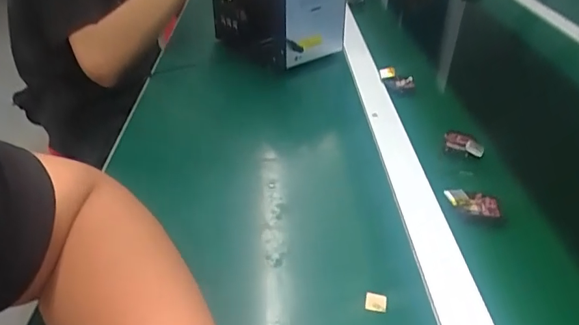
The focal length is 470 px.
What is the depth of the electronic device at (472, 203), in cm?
45.1
